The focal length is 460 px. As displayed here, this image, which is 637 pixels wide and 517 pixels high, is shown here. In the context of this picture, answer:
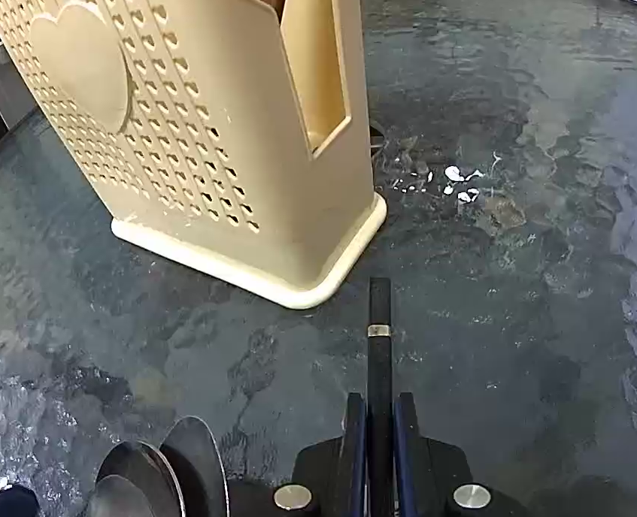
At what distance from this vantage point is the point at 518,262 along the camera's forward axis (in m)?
0.162

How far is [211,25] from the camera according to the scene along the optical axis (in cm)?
9.0

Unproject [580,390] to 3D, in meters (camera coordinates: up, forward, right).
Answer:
(-0.041, 0.124, 0.081)

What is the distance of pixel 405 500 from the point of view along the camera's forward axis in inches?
2.98

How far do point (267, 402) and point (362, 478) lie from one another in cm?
6.8

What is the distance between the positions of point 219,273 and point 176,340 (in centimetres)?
3.2

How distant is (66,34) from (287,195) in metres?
0.087

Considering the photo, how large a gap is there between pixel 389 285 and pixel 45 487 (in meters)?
0.155

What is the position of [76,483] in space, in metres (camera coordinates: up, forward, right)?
(-0.079, 0.139, -0.092)

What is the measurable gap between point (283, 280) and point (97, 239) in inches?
4.97

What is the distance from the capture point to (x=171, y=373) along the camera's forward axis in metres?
0.163

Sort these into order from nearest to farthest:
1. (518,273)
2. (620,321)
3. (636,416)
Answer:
(636,416)
(620,321)
(518,273)

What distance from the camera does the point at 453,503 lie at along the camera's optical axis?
0.233ft

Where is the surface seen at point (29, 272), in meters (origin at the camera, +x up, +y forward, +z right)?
(-0.005, 0.228, -0.166)

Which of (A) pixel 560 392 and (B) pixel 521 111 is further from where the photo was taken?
(B) pixel 521 111

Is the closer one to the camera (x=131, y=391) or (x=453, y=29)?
(x=131, y=391)

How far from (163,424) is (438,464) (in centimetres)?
10.2

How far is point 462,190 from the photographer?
0.635ft

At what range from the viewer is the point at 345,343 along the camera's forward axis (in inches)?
6.10

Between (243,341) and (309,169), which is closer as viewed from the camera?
(309,169)

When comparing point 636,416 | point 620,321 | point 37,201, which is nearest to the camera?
point 636,416

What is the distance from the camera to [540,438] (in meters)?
0.118

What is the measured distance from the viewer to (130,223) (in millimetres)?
208
